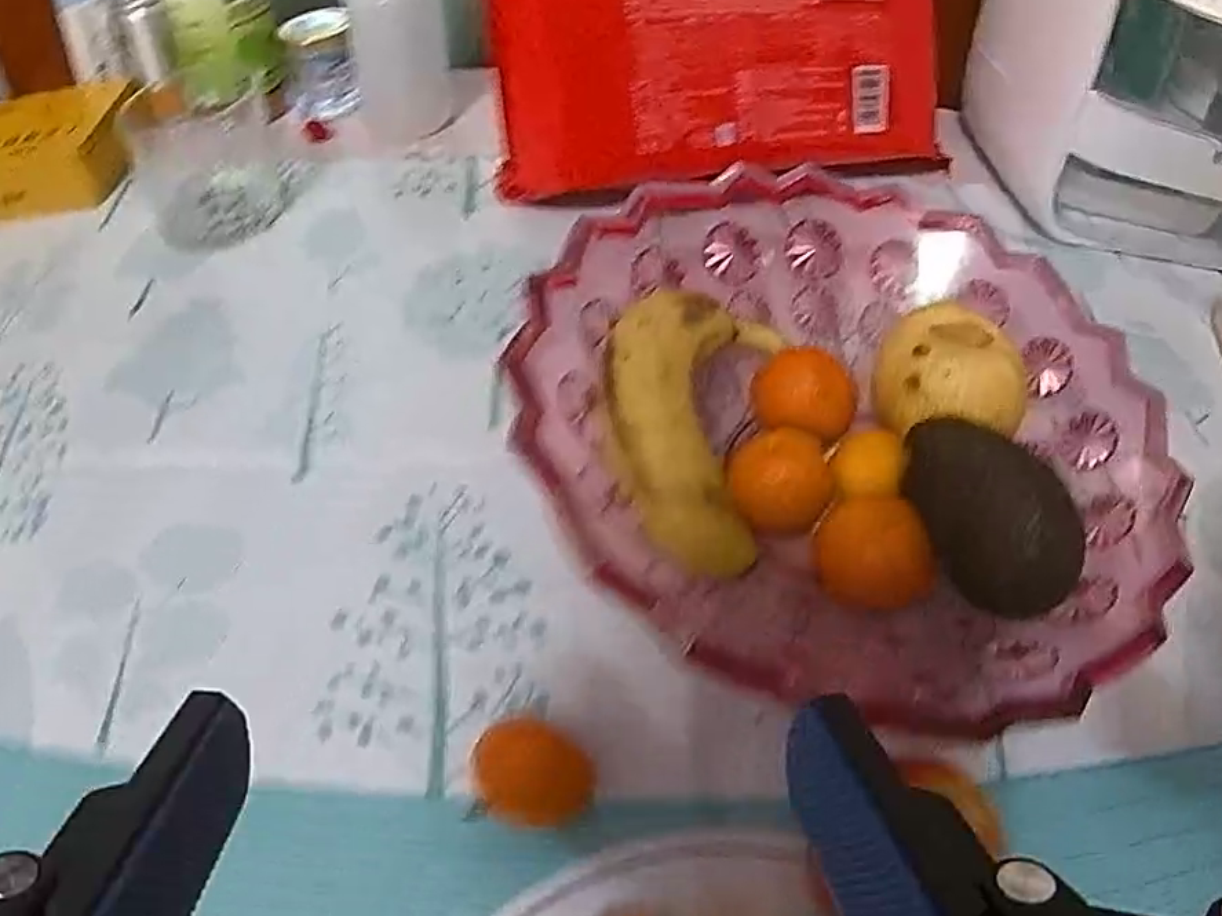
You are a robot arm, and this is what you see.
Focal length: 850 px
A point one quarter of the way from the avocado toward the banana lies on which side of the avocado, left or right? left
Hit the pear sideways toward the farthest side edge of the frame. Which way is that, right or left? left
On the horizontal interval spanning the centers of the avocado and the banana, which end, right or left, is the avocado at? right
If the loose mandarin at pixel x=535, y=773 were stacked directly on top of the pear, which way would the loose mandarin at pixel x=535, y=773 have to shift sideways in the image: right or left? right
